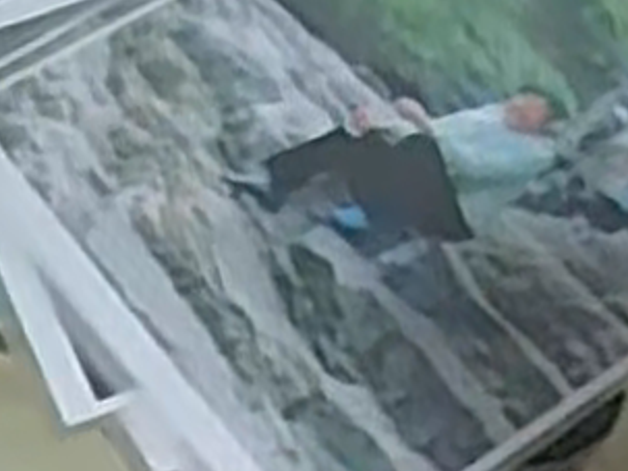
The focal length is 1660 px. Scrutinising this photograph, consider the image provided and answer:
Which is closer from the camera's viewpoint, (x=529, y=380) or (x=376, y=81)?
(x=529, y=380)

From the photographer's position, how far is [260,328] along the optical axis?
54.5 centimetres

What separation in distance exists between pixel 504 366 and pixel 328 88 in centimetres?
12.3

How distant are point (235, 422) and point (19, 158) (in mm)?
123

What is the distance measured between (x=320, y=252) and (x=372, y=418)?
0.206ft

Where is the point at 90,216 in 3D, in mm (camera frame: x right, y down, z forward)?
(-76, -6, 561)

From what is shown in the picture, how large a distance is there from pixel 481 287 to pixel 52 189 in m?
0.148

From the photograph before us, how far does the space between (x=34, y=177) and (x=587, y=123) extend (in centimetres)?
20.0

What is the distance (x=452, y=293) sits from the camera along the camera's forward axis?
0.563 metres

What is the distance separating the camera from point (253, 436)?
522 mm

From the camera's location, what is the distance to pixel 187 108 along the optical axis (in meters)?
0.590

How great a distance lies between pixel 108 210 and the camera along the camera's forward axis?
563 millimetres

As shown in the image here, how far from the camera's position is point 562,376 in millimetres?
551

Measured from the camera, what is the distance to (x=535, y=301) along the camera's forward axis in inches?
22.21

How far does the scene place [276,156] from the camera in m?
0.583

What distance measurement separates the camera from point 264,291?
21.73 inches

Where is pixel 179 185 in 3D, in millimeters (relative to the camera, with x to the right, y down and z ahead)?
(-46, -17, 571)

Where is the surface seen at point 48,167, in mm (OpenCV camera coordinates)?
(-92, -23, 569)

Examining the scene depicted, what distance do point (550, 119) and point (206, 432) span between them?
0.599ft

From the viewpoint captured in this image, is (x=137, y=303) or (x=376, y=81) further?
(x=376, y=81)
